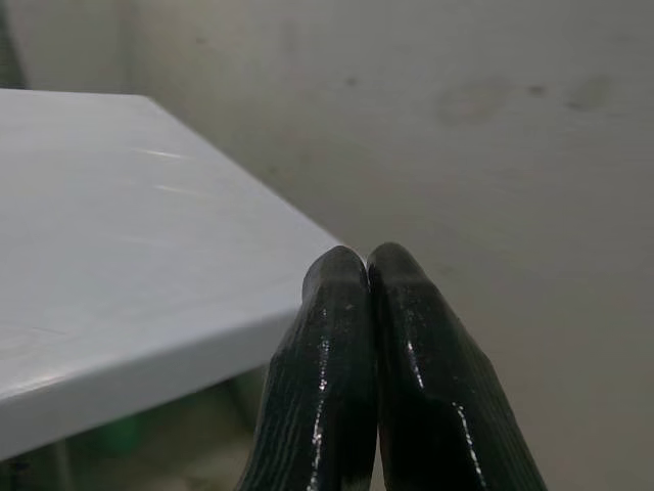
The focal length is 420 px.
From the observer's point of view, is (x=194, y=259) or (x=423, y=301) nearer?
(x=423, y=301)

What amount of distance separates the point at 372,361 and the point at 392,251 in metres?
0.03

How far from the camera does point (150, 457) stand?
840 millimetres

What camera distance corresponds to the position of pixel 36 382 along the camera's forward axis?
191 mm

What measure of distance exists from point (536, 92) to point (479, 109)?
59 mm

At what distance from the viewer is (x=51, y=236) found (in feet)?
0.98

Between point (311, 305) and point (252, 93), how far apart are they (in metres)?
0.82

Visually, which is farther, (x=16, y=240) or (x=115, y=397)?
(x=16, y=240)

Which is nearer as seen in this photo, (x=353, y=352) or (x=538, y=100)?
(x=353, y=352)

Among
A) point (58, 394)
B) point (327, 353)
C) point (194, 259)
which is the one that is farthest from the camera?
point (194, 259)

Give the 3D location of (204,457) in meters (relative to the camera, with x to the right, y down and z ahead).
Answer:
(-0.255, 0.450, 0.862)

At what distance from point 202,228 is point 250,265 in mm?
69

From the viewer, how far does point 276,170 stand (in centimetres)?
81.2

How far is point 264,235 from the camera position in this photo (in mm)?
331

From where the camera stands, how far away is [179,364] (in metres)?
0.23

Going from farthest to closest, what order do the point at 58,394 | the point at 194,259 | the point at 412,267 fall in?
the point at 194,259 → the point at 58,394 → the point at 412,267

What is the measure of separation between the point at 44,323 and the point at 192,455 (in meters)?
0.77

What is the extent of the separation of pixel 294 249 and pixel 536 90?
23.9 cm

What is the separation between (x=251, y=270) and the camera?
28.2 centimetres

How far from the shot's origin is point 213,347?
0.23 meters

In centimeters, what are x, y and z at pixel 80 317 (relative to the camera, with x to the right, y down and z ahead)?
(-13.4, 4.2, 22.6)

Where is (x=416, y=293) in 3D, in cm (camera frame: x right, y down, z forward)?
(1.5, 0.9, 7.1)

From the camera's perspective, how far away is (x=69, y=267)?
26.7cm
